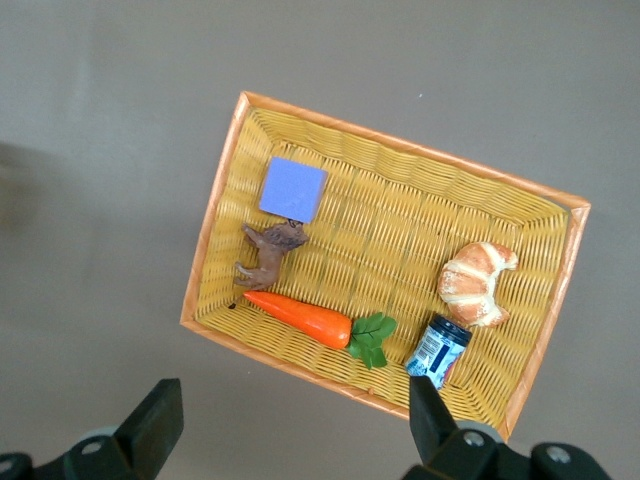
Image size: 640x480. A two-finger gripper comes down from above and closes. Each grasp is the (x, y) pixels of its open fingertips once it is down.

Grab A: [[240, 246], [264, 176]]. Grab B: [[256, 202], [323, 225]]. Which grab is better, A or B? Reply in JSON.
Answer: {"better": "B", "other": "finger_hits_object"}

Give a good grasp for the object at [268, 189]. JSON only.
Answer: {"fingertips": [[284, 223], [307, 160]]}

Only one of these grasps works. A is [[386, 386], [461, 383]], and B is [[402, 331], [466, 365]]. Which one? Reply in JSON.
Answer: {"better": "B", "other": "blocked"}

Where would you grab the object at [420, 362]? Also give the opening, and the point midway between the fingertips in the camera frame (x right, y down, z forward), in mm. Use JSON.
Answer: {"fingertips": [[411, 332], [459, 359]], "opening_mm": 65, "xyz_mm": [136, 125, 463]}

